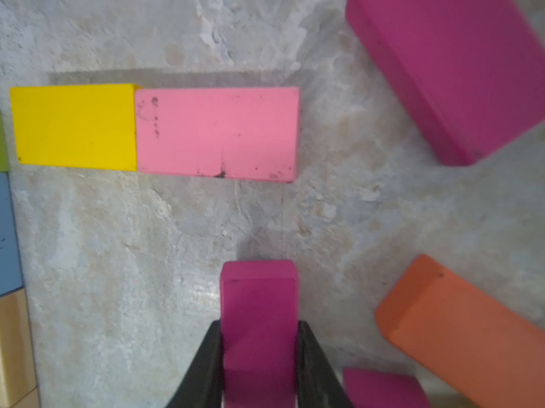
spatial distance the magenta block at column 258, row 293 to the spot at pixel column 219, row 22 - 9.9 centimetres
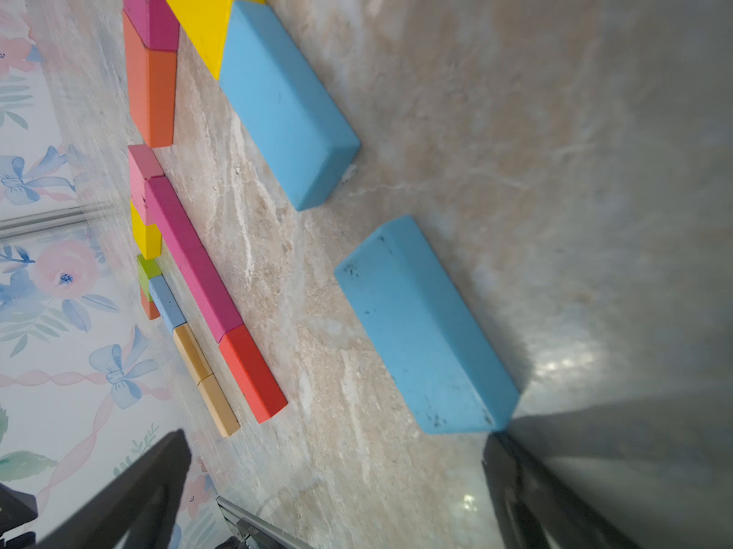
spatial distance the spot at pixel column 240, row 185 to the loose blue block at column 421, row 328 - 11.9 centimetres
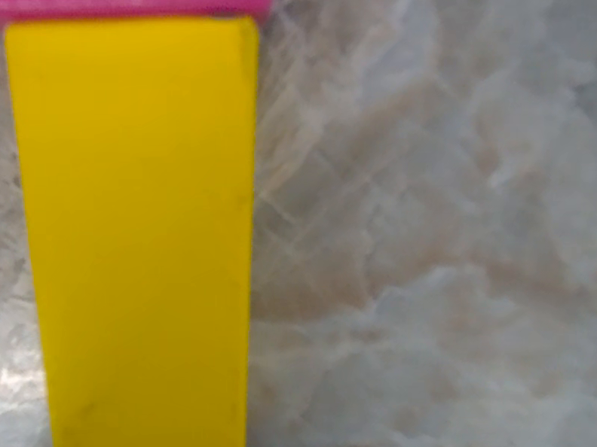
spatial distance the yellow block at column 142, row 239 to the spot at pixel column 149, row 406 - 2.3 centimetres
